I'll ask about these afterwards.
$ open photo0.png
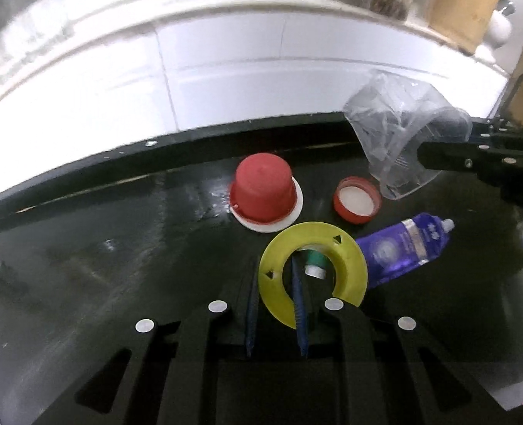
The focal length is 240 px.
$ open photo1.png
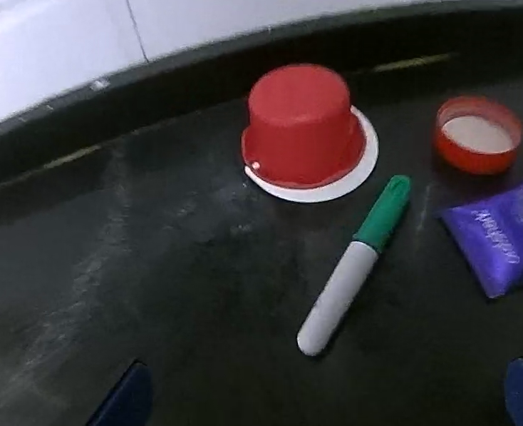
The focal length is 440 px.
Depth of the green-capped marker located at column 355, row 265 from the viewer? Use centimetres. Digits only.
18.6
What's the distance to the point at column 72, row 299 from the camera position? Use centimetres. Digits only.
21.3
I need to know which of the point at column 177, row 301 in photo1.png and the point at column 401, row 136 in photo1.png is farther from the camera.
point at column 401, row 136 in photo1.png
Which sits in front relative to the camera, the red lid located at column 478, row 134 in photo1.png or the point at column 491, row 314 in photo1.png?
point at column 491, row 314 in photo1.png
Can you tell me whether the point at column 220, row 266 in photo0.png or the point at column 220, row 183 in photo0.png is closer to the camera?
point at column 220, row 266 in photo0.png
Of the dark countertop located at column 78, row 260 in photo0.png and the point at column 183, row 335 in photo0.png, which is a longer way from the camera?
dark countertop located at column 78, row 260 in photo0.png
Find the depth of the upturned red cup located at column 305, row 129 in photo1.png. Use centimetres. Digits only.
20.6
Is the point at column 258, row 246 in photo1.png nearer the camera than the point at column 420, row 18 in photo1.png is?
yep
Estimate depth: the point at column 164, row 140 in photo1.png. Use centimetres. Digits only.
27.7
